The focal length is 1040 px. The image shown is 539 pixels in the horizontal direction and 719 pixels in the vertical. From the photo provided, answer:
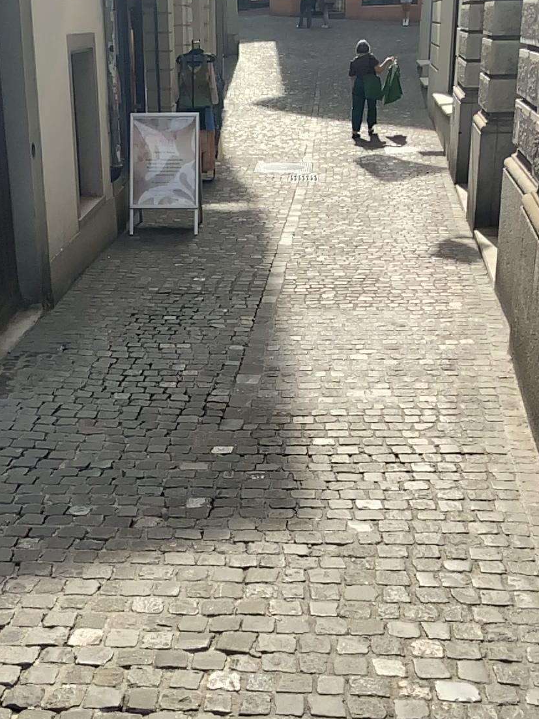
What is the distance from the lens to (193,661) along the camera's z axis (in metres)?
2.82

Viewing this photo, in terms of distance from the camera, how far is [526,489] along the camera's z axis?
4006 millimetres

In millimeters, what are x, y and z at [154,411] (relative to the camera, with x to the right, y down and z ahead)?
(-541, 245, 4860)

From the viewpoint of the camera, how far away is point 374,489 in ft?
13.2

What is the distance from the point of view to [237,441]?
452 centimetres

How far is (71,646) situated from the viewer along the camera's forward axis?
2.88 meters

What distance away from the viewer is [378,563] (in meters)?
3.43

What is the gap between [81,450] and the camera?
4.40m

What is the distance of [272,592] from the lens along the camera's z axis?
322 cm

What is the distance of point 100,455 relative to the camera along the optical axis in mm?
4343
